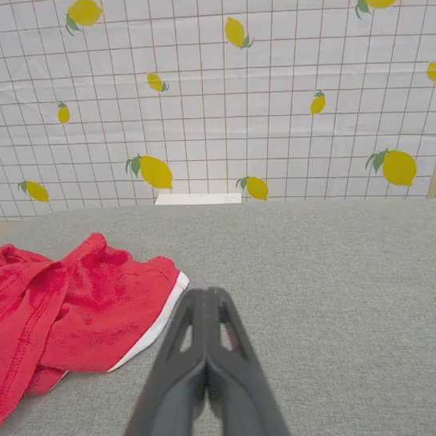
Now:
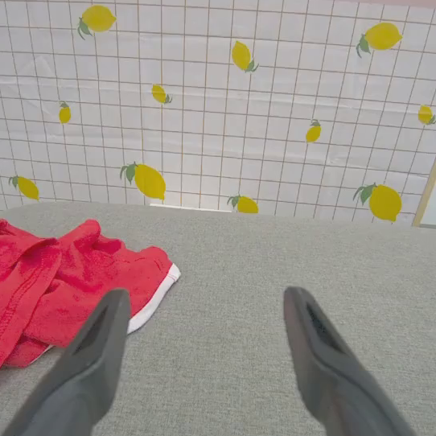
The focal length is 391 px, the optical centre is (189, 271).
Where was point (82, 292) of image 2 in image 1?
[92, 313]
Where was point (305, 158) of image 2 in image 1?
[312, 131]
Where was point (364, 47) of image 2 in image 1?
[363, 8]
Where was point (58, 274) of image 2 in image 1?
[67, 297]
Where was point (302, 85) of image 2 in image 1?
[301, 56]
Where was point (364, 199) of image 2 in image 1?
[376, 166]
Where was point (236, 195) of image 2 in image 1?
[245, 176]
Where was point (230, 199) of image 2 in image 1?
[239, 181]
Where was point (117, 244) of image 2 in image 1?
[124, 255]
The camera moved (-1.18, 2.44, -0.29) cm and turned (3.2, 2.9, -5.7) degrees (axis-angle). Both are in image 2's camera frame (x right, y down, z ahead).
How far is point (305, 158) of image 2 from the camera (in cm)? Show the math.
In image 1: (312, 131)
Lens distortion: small
Corrected for the turn = (312, 131) rotated by (-3.2, -2.9, 5.7) degrees = (300, 168)
Disparity in y = 168 - 158 = 10 px
Pixels from centre = 168 - 271 = -103 px
Depth = (focal length · move down - pixels from centre · move ahead) / disparity = (391 · 2.44 - (-103) · (-0.29)) / 10 = (954.04 - 29.87) / 10 = 924.17 / 10 = 92.4 cm
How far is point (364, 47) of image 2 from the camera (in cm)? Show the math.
In image 1: (363, 8)
Lens distortion: too large to triangulate
Depth ≈ 78.4 cm
